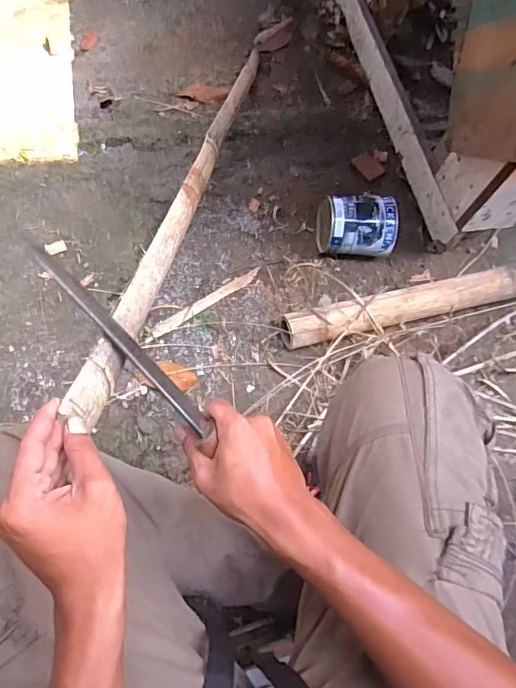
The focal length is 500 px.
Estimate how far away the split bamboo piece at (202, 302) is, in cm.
93.3
